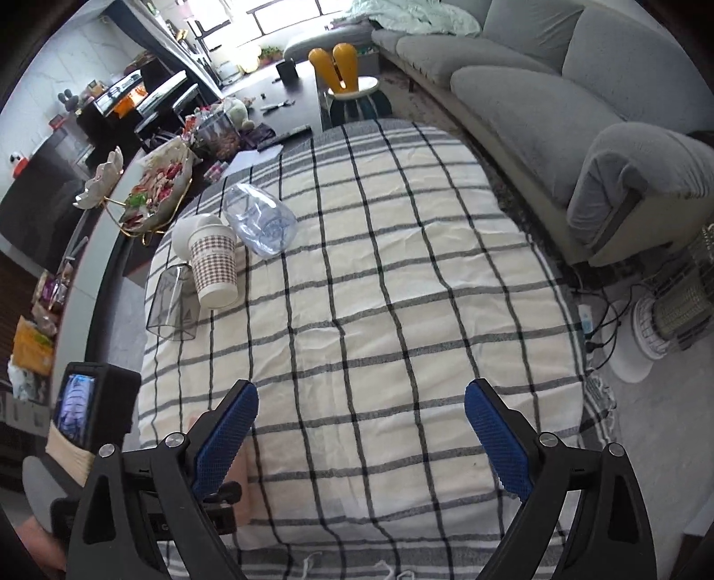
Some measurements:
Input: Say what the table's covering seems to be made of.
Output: Woven fabric.
Input: So how far is the white cup @ x=185, y=237 from the houndstooth paper cup @ x=214, y=272?
Output: ~9.2 centimeters.
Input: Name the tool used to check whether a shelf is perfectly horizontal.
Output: A spirit level.
Input: Which would the camera see as farther away: the spot @ x=242, y=510 or the white cup @ x=185, y=237?
Output: The white cup.
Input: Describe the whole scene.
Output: A gripper with two dark fingers and blue pads reaches over a table covered with a cream cloth with dark checks. Cups and clear containers are grouped on the left side of the cloth. A grey sofa, a low table with various items and a bright window are in the room beyond.
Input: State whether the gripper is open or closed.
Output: Open.
